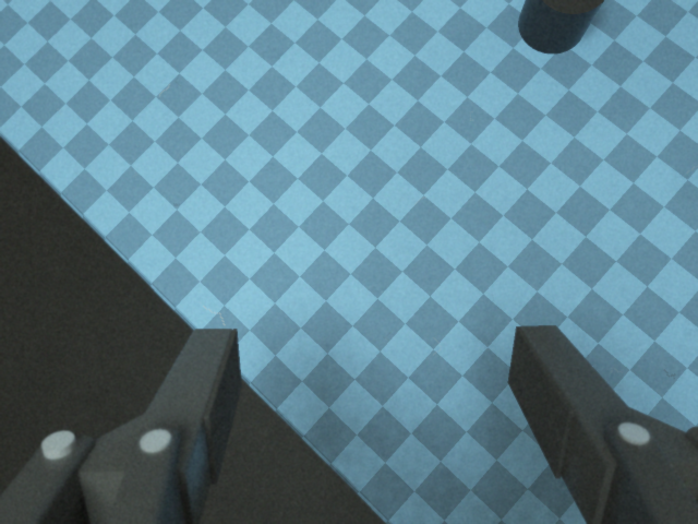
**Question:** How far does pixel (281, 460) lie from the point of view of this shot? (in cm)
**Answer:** approx. 81.8 centimeters

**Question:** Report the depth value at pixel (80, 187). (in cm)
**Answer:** approx. 23.0 centimeters

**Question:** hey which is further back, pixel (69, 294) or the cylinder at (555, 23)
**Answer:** pixel (69, 294)

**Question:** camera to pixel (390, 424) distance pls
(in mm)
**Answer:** approx. 203 millimeters

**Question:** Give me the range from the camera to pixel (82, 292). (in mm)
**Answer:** approx. 889 millimeters

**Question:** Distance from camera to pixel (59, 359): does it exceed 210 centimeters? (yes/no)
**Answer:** no

